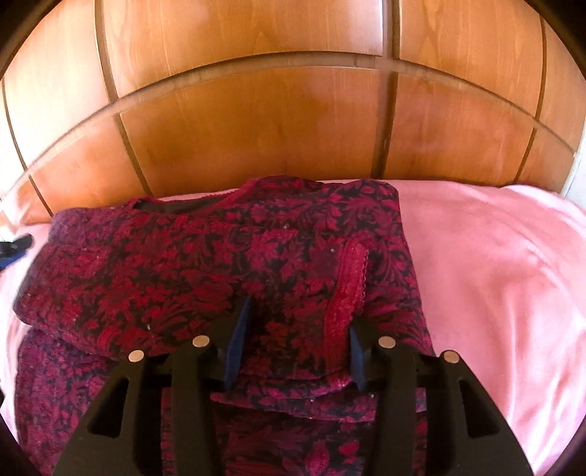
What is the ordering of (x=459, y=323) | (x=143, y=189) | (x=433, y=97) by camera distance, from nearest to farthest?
(x=459, y=323) < (x=433, y=97) < (x=143, y=189)

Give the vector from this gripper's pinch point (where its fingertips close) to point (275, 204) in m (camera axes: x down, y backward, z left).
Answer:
(-0.073, -0.067, 0.017)

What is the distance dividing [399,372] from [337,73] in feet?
1.066

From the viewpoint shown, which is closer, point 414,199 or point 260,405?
point 260,405

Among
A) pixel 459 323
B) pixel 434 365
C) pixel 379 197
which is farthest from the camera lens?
pixel 379 197

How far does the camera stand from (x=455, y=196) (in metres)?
0.262

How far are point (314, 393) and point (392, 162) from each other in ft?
1.201

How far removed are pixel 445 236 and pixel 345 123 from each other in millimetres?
211

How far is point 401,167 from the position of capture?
35.0cm

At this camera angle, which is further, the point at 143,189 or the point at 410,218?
the point at 143,189

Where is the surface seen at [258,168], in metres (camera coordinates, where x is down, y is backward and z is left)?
(-0.126, -0.353, 0.058)

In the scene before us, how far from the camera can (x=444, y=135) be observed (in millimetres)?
292

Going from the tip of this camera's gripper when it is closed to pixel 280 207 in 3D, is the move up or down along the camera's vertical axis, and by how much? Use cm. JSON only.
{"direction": "up", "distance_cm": 6.9}

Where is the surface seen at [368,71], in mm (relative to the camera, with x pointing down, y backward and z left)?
(-237, -230, -102)

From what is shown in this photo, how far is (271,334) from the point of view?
4.29 inches

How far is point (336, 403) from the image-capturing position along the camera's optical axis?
0.091 meters

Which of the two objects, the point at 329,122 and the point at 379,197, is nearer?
the point at 379,197

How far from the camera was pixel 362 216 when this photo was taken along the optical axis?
18.1cm

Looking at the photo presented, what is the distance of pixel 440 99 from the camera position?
0.799 ft

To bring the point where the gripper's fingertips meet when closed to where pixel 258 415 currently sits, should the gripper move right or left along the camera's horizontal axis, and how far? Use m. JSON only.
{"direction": "left", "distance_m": 0.022}

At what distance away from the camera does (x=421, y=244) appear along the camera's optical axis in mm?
201

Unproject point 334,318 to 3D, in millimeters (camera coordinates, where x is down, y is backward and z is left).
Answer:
(36, -107, -20)

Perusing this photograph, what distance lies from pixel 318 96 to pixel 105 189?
0.442 metres

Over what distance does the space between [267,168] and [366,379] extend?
1.126 feet

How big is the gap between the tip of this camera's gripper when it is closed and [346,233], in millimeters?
75

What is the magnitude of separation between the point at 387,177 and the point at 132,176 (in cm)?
46.8

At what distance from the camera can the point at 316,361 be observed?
0.306 ft
